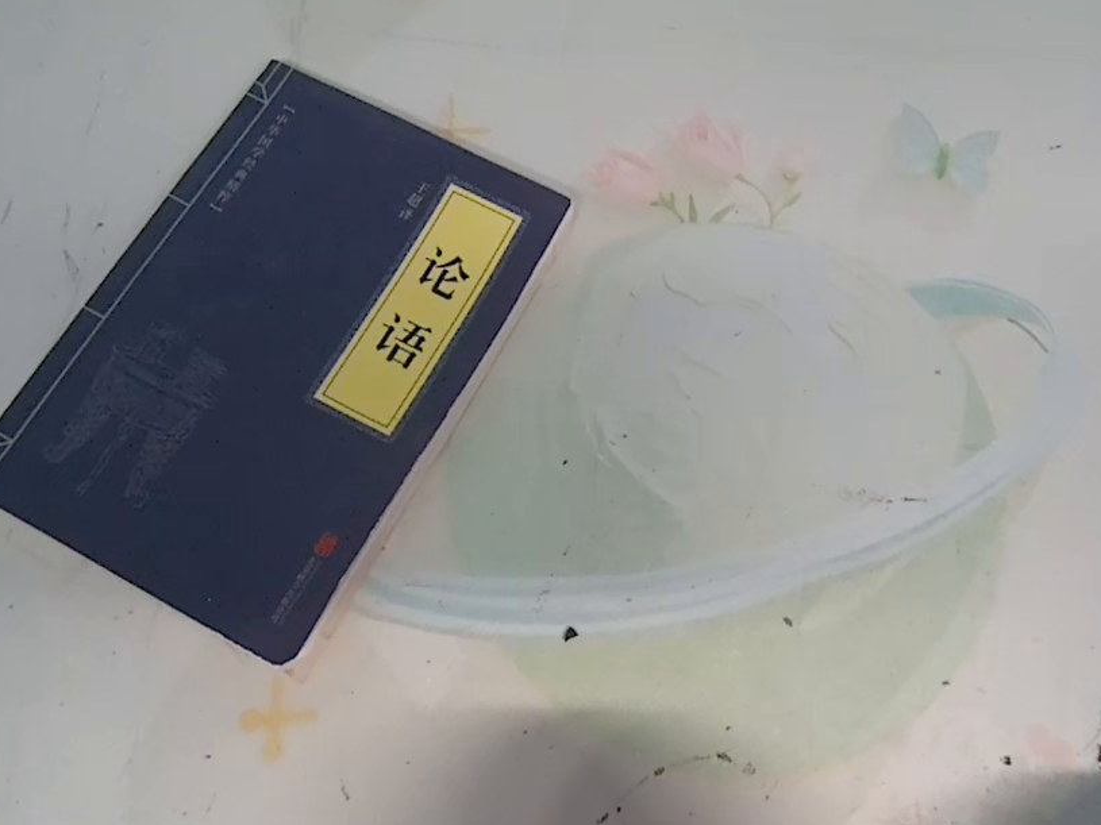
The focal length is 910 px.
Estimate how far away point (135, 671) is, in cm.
28.2
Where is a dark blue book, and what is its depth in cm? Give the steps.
Position in the image: (269, 357)
Endpoints: (120, 576), (409, 122)
Apparent span = √((409 − 120)² + (576 − 122)²) = 538 px
Real span ≈ 18.0 cm
Depth = focal length × real span ÷ apparent span = 910 × 18.0 ÷ 538 = 30.4 cm
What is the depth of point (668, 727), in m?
0.288
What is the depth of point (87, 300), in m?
0.316
